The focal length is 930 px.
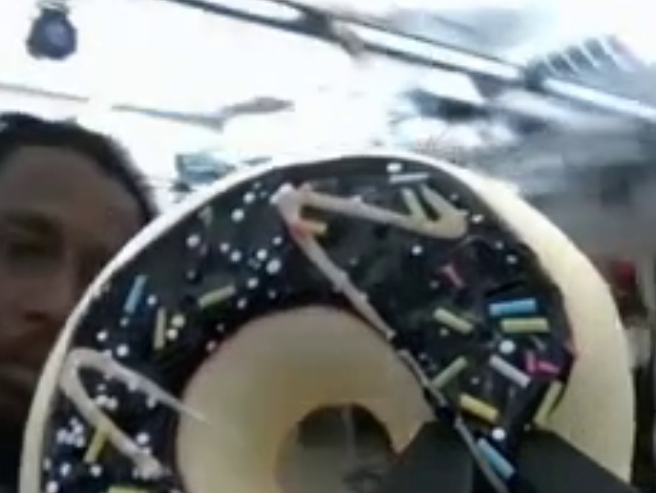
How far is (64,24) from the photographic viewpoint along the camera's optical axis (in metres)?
4.258

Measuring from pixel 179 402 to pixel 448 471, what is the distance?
0.137ft

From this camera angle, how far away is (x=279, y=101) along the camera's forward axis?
4.657 m

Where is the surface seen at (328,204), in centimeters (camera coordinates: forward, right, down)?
(11.9, 0.0, -0.5)

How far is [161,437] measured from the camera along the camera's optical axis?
11.5 centimetres

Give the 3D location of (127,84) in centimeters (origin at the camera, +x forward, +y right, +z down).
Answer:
(457.2, -94.8, -76.7)

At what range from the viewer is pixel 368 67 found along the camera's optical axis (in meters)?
4.445

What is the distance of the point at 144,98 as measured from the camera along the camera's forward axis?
4.645 metres

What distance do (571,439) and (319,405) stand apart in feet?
0.110

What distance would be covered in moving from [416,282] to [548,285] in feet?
0.051

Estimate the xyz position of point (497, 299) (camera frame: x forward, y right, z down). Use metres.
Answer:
(0.107, 0.020, 0.006)

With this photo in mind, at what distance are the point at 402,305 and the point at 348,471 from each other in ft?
0.076

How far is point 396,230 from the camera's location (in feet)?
0.377

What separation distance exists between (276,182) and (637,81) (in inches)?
177.20

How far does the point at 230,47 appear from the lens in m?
4.384

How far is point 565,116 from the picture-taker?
454.7cm

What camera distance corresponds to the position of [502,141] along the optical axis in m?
4.619

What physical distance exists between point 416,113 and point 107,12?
1.493 meters
